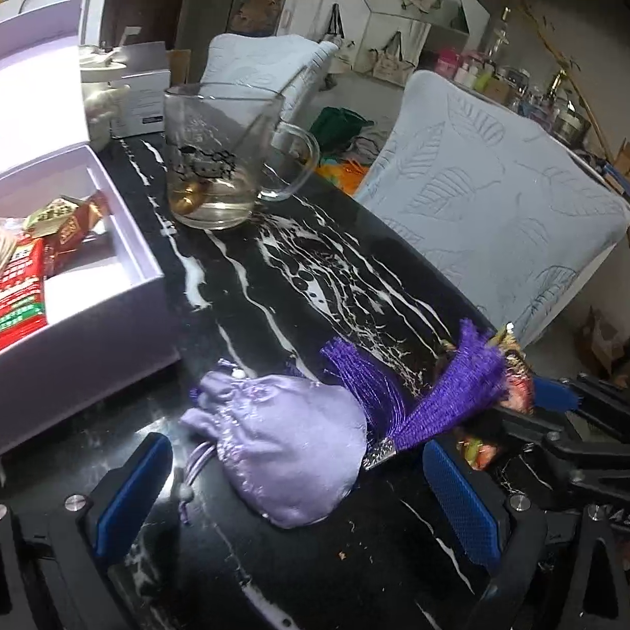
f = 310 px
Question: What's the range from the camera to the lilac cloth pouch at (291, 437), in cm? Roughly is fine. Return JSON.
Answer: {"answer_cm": 11}

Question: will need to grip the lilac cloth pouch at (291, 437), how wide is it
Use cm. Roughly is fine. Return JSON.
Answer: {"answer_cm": 6}

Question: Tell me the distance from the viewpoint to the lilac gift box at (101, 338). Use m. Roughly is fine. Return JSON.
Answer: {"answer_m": 0.11}

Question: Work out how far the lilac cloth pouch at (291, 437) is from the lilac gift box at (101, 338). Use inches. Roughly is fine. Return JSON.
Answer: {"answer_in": 3}

